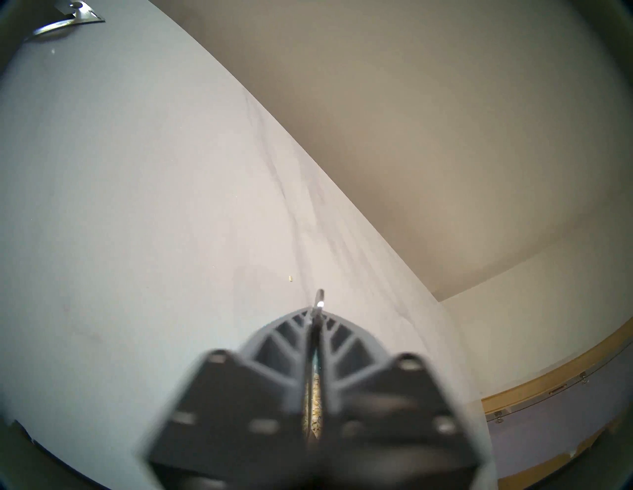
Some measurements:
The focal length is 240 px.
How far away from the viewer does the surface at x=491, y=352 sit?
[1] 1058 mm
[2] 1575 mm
1
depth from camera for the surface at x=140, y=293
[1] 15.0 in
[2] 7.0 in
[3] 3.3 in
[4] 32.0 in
2
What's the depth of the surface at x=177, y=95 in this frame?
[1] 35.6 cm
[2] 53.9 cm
1
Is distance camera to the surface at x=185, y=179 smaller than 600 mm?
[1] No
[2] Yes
2
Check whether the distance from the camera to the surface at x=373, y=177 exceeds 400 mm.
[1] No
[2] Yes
2
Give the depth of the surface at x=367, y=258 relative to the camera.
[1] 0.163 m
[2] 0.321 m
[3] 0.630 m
3
